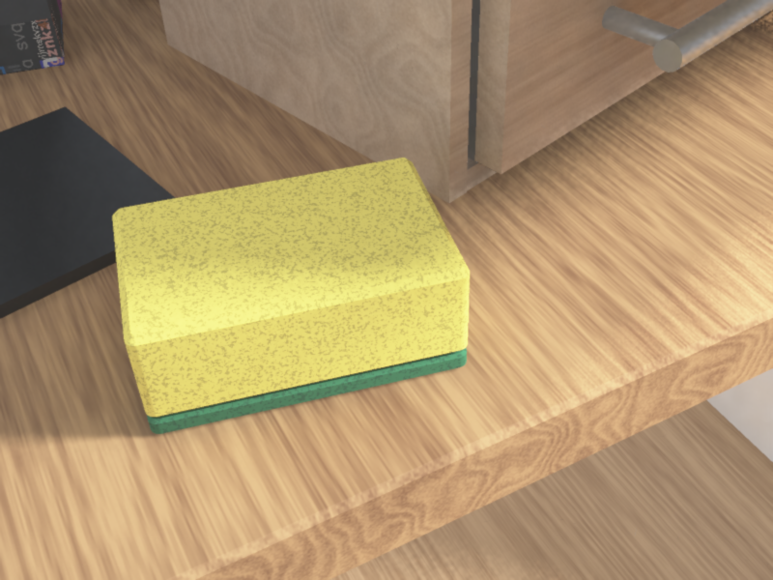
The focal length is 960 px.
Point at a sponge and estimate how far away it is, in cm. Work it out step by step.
Location: (288, 293)
Endpoints: (122, 325), (458, 250)
Size in pixels = √((458 − 122)² + (325 − 250)²) = 344 px
Actual size ≈ 8.9 cm
Distance = focal length × actual size / size in pixels = 960 × 8.9 / 344 = 24.8 cm
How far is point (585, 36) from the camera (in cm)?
32.3
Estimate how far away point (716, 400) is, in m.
1.316
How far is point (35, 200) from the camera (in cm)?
33.4
